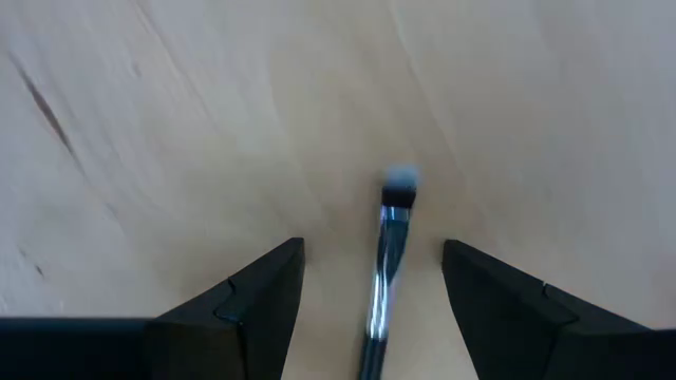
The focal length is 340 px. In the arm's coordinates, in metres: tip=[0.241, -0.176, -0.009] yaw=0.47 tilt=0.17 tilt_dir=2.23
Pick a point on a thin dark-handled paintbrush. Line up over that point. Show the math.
Thin dark-handled paintbrush: at (386, 253)
Spot straight below the gripper: (372, 252)
Gap right in the image ≈ 0.004 m
Gap up in the image ≈ 0.000 m
Image right, in the arm's axes = (cos(yaw), sin(yaw)) = (cos(0.47), sin(0.47)) = (0.892, 0.453)
Image up, in the arm's axes = (-sin(yaw), cos(yaw)) = (-0.453, 0.892)
Move = gap right * image right + gap up * image up = 0.004 * (0.892, 0.453) + 0.000 * (-0.453, 0.892) = (0.004, 0.002) m
New position = tip + move = (0.241, -0.176) + (0.004, 0.002) = (0.245, -0.174) m
Distance to move = sqrt(0.004^2 + 0.002^2) = 0.004 m
Lined up before moving (within 0.02 m)? 0.004 < 0.02, so yes
